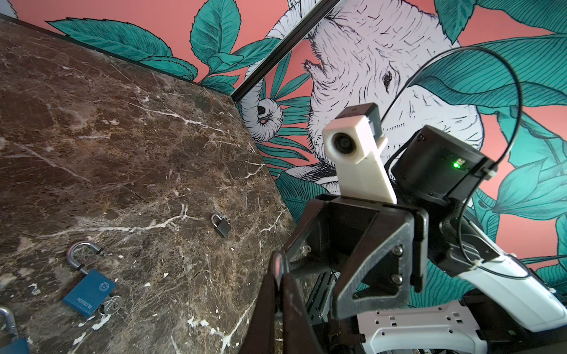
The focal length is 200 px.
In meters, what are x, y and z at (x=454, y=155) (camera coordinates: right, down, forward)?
(0.167, -0.013, 0.187)

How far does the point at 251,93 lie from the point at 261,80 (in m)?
0.064

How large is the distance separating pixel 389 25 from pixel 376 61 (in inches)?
3.80

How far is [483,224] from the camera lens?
0.549m

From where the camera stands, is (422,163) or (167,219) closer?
(422,163)

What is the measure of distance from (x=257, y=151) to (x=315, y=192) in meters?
0.263

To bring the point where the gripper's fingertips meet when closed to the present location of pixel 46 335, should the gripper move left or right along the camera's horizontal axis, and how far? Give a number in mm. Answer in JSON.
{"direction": "left", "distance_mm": 241}

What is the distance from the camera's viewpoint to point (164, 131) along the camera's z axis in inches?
17.93

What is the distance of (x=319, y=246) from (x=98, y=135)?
398 mm

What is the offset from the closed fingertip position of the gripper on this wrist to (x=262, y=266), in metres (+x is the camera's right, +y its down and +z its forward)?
(-0.036, 0.172, 0.399)

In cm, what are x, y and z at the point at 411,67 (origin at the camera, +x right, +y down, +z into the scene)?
(39.6, -28.5, 58.6)

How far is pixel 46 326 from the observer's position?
0.210 meters

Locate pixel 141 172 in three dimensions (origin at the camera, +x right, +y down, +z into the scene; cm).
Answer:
(-25.1, 0.4, 36.8)

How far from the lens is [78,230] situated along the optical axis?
0.266 meters

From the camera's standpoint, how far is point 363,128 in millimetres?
150

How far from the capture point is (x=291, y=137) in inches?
30.76

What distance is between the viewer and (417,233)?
15.6cm

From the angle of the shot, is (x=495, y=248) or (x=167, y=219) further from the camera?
(x=167, y=219)

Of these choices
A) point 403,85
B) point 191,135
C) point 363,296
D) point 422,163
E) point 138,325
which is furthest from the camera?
point 403,85

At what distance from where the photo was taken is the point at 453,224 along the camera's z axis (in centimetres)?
21.4

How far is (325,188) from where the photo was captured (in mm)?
737

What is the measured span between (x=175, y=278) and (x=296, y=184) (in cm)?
53.3

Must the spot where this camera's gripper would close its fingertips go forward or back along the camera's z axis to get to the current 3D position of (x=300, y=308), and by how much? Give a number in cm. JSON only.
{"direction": "back", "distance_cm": 2.4}

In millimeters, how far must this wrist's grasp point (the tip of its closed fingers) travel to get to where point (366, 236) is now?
79

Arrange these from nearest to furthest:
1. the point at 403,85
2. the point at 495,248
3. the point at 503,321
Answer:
the point at 495,248 → the point at 503,321 → the point at 403,85

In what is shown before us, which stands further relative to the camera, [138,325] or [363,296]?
[138,325]

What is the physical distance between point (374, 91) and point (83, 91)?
2.371ft
